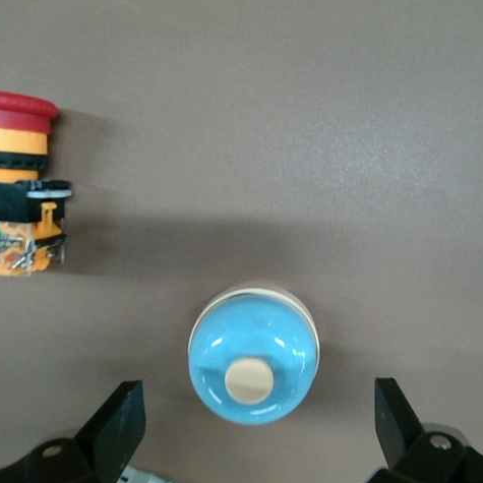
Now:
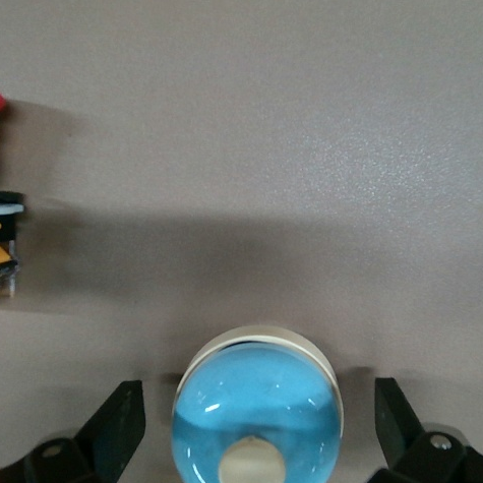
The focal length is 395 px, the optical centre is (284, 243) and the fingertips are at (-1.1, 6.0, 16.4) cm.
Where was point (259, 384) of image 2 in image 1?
[254, 320]
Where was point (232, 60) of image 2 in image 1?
[232, 76]
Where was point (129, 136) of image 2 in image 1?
[152, 136]
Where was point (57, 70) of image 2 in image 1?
[96, 86]
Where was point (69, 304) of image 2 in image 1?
[106, 269]
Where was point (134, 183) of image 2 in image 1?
[156, 173]
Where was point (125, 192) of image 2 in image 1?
[149, 180]
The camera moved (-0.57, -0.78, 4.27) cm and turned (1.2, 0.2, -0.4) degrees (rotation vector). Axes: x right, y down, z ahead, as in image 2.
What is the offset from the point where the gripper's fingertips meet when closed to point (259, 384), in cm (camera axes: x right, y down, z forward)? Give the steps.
In image 1: (254, 320)
Lens distortion: small
Without the rotation = (254, 320) rotated by (-1.2, -0.2, 0.4) degrees = (252, 328)
Shift in y = 328 - 384 = -56 px
Pixels from centre = 328 - 243 = 85 px
Depth = (focal length × move down - pixels from centre × move ahead) / shift = (395 × (-0.78) - 85 × 4.27) / (-56) = (-308.1 - 362.95) / (-56) = -671.05 / (-56) = 12.0 cm
Right of the camera = (x - centre x) × depth / focal length = (259 - 284) × 12.0 / 395 = -0.8 cm
Down from the camera = (y - centre y) × depth / focal length = (384 - 243) × 12.0 / 395 = 4.3 cm
From the fingertips = (right, down, depth) - fingertips = (-0.8, 4.3, 12.0) - (-1.1, 6.0, 16.4) = (0.3, -1.7, -4.4) cm
If I closed now, would that point be between the fingertips? no
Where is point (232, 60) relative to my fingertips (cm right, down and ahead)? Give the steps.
In image 1: (232, 76)
Lens distortion: small
Without the rotation = (232, 76) rotated by (-1.2, -0.2, 0.4) degrees = (232, 85)
Shift in y = 85 - 60 = 25 px
Pixels from centre = 85 - 243 = -158 px
Depth = (focal length × move down - pixels from centre × move ahead) / shift = (395 × (-0.78) - (-158) × 4.27) / 25 = (-308.1 - (-674.66)) / 25 = 366.56 / 25 = 14.7 cm
Right of the camera = (x - centre x) × depth / focal length = (232 - 284) × 14.7 / 395 = -1.9 cm
Down from the camera = (y - centre y) × depth / focal length = (60 - 243) × 14.7 / 395 = -6.8 cm
From the fingertips = (right, down, depth) - fingertips = (-1.9, -6.8, 14.7) - (-1.1, 6.0, 16.4) = (-0.8, -12.8, -1.7) cm
If I closed now, would that point be between the fingertips? no
